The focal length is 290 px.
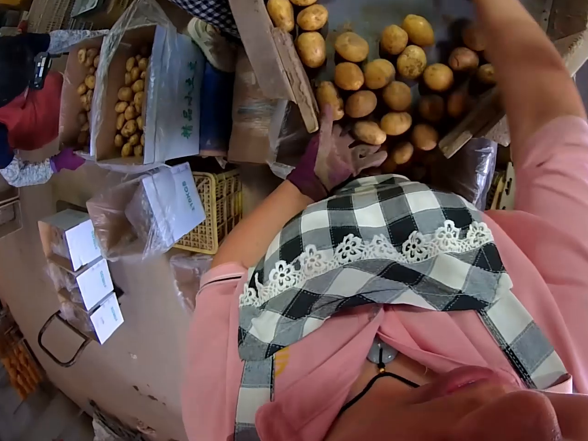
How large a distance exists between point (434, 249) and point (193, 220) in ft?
3.295

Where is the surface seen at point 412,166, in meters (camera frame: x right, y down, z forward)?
(0.297, -0.135, 0.666)

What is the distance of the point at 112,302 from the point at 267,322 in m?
1.960

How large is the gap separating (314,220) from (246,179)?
4.081ft

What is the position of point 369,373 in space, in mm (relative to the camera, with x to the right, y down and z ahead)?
(46, 104, 167)

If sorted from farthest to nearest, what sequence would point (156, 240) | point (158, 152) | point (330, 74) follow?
point (156, 240), point (158, 152), point (330, 74)

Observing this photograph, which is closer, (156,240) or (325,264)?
(325,264)

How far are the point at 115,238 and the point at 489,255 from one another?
1214mm

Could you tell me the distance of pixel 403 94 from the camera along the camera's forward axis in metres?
0.382

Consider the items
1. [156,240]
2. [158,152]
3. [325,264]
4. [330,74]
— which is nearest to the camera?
[325,264]

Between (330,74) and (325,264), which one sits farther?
(330,74)

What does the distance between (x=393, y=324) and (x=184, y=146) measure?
86.3 cm

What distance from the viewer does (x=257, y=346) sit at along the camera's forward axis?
20.4 cm

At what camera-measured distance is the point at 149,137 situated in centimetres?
67.2

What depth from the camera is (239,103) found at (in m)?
0.835

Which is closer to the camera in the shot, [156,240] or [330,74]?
[330,74]

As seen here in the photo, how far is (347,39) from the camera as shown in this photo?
0.351 metres

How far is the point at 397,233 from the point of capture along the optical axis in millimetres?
231

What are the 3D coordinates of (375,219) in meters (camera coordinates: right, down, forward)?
(0.075, -0.001, 0.254)

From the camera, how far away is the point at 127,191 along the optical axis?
0.865m

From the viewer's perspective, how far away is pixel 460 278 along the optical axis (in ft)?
0.560

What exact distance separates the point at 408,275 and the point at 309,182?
0.244 m

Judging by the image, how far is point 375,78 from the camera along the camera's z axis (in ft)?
1.230
